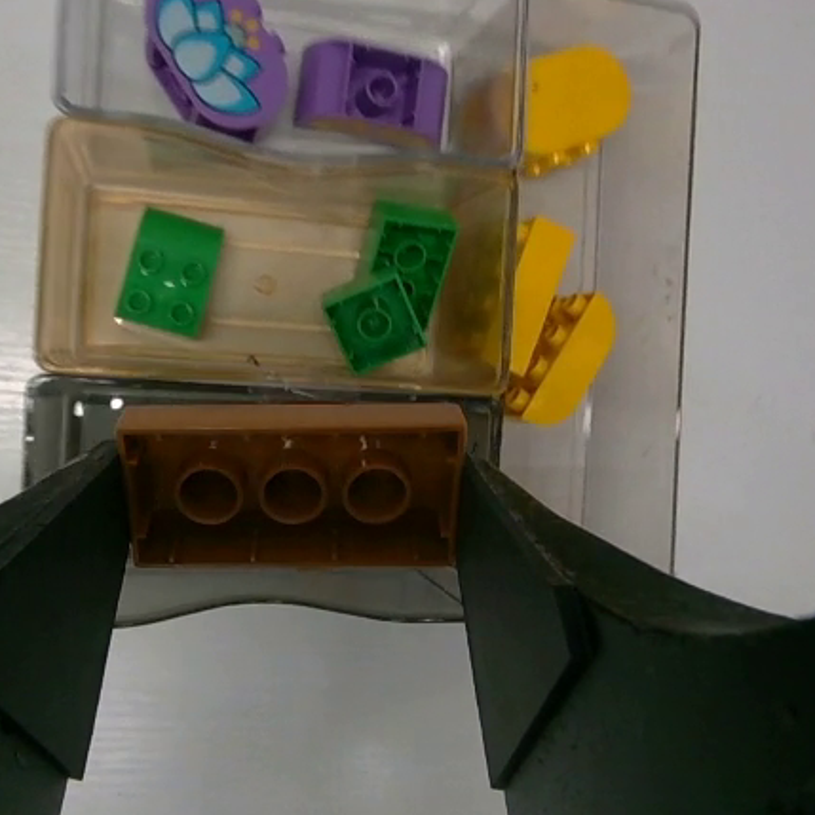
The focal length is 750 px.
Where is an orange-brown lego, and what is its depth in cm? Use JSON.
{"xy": [291, 487], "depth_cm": 14.0}
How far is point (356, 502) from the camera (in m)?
0.139
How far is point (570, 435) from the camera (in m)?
0.342
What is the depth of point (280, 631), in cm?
31.3
